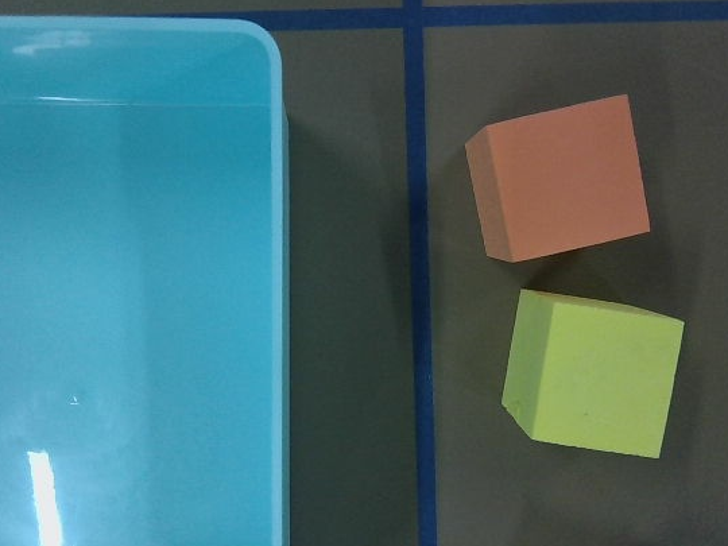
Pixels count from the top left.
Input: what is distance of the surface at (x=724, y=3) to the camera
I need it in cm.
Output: It's roughly 32.2 cm from the lens.
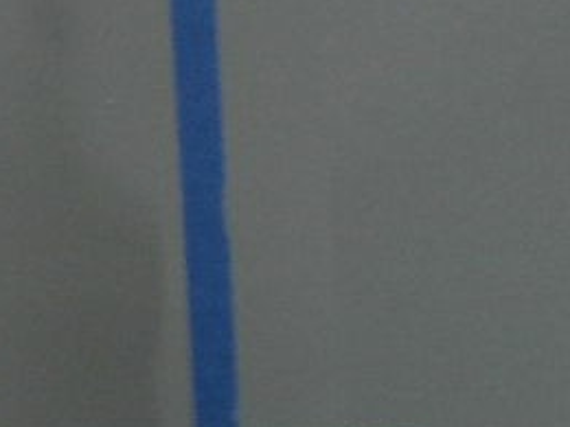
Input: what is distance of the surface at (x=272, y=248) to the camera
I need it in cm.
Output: It's roughly 22.7 cm from the lens.
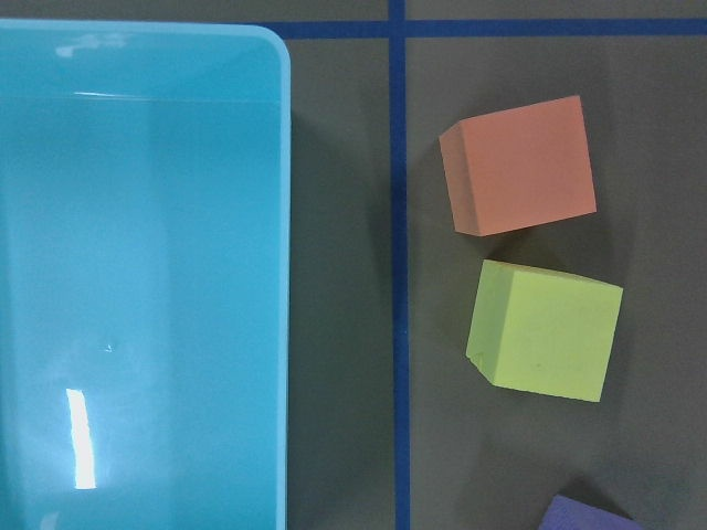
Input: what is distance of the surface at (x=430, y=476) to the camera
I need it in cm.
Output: It's roughly 34.4 cm from the lens.
